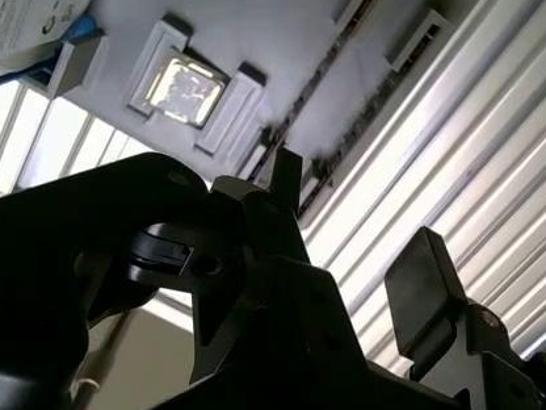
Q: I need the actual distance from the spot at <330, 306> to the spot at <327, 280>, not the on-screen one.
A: about 0.8 cm
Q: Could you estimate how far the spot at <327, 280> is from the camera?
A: about 9.2 cm
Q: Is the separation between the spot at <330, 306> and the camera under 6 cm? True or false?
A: false
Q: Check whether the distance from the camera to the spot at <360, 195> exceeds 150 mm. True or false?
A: true
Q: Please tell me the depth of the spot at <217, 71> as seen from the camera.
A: about 30.3 cm
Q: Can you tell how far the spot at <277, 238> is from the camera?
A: about 10.7 cm
